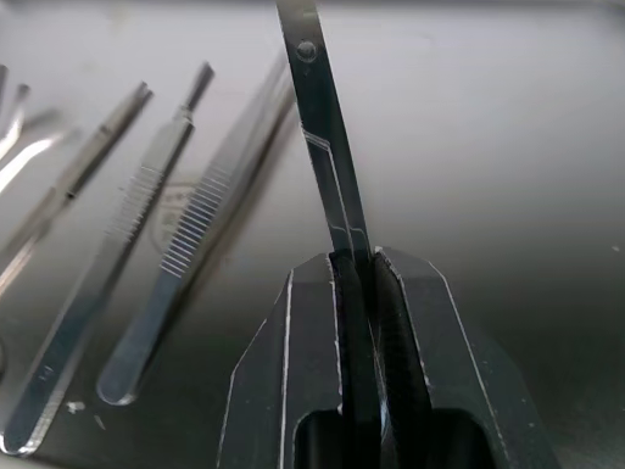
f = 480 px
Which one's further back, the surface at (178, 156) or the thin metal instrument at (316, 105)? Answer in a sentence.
Comparing the thin metal instrument at (316, 105) and the surface at (178, 156), the more distant object is the surface at (178, 156).

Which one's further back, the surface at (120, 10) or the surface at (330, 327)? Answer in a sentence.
Comparing the surface at (330, 327) and the surface at (120, 10), the more distant object is the surface at (120, 10).

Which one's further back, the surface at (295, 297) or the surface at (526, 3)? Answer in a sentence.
Comparing the surface at (526, 3) and the surface at (295, 297), the more distant object is the surface at (526, 3).

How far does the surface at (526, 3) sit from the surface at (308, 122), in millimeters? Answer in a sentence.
The distance of the surface at (308, 122) from the surface at (526, 3) is about 110 mm.

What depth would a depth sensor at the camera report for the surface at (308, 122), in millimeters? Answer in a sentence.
The surface at (308, 122) has a depth from the camera of 94 mm.

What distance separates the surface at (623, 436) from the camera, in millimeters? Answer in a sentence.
The surface at (623, 436) appears at a camera distance of 97 mm.

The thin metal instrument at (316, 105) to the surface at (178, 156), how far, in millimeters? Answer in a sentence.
A string stretched from the thin metal instrument at (316, 105) to the surface at (178, 156) would measure 80 mm.

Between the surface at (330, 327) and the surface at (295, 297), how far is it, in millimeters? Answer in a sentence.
A string stretched from the surface at (295, 297) to the surface at (330, 327) would measure 10 mm.

